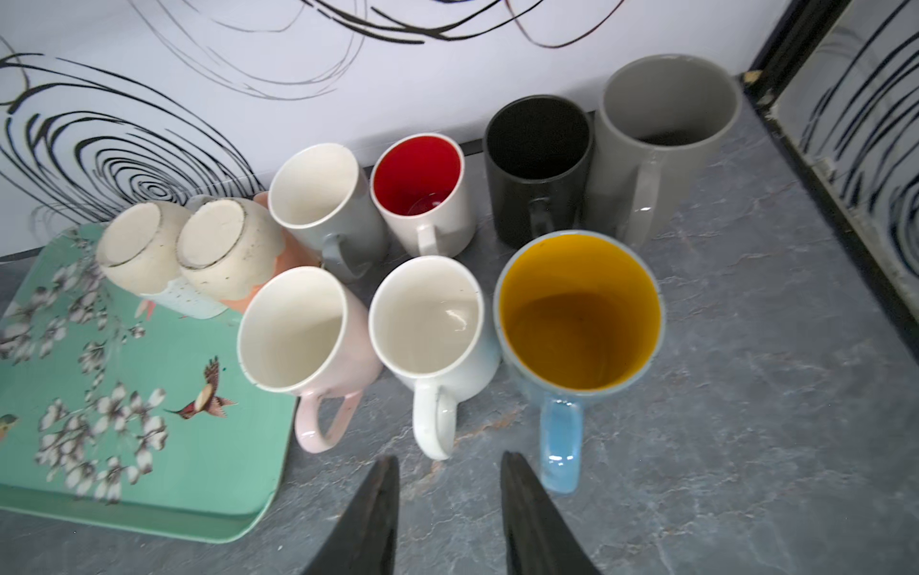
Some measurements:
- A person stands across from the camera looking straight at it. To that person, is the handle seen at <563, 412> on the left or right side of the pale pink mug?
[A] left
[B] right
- [A]
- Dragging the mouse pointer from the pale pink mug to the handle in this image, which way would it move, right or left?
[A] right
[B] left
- [A]
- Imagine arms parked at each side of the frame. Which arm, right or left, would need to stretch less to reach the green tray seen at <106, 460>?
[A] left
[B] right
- [A]
